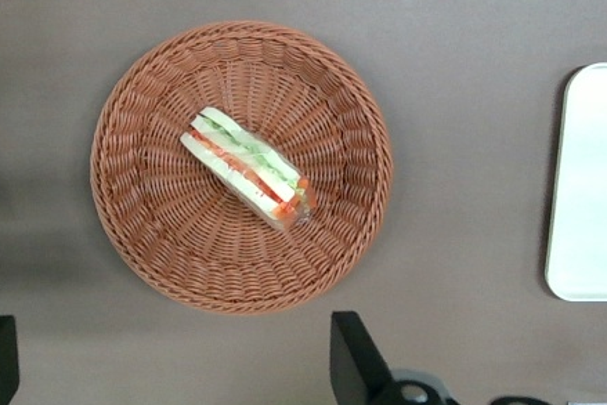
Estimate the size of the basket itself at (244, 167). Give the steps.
True size ~ 29.2 cm
Endpoints: (91, 167), (391, 167)
Size in the image = 391 - 91 = 300 px
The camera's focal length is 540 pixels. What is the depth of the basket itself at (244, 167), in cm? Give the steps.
Depth = focal length * true size / size in the image = 540 * 29.2 / 300 = 52.6 cm
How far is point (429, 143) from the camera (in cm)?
57.6
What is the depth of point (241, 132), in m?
0.498
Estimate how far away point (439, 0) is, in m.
0.550
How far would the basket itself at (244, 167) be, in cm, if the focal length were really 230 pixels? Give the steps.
Depth = focal length * true size / size in the image = 230 * 29.2 / 300 = 22.4 cm
